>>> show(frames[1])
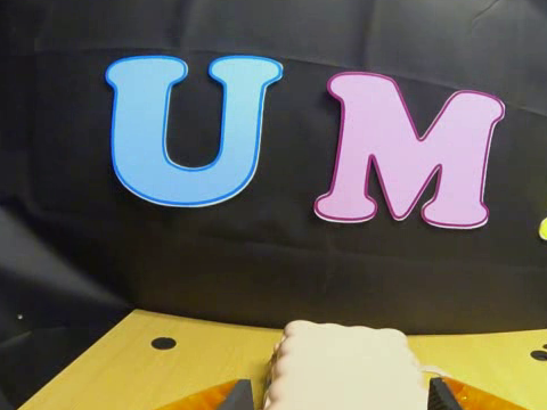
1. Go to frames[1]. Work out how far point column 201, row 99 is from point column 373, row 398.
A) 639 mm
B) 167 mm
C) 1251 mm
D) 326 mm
A
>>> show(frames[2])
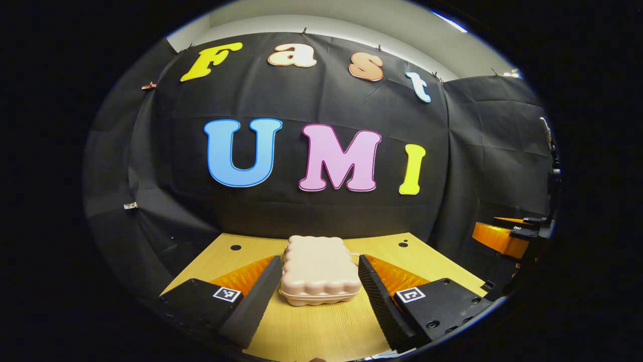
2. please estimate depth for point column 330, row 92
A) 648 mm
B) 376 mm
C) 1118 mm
A
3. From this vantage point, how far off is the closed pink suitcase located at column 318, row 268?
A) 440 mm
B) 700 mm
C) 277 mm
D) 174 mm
A
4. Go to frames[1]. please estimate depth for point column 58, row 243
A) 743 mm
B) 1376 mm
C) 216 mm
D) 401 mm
A
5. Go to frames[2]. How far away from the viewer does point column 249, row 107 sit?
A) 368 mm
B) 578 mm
B
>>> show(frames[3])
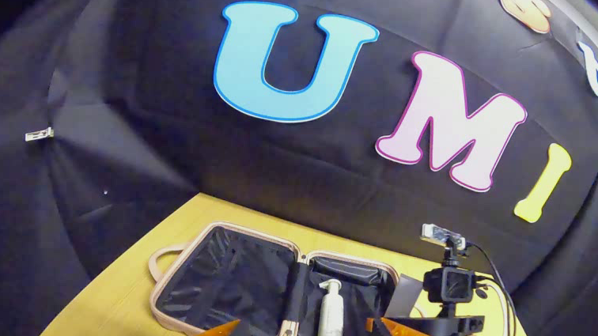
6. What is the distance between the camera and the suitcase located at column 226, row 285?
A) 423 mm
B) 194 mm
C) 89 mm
A
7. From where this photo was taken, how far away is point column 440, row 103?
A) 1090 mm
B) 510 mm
B
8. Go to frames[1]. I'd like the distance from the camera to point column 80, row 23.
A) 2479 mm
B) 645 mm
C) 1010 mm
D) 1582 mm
B
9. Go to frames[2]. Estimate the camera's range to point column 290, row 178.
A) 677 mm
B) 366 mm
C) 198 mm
A
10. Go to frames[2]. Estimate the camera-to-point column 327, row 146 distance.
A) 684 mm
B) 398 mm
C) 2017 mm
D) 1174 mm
A
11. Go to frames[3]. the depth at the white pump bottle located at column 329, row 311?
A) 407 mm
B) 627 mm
A
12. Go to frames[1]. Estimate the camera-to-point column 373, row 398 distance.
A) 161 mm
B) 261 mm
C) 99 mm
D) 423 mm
D
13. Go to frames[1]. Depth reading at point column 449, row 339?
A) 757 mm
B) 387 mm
A
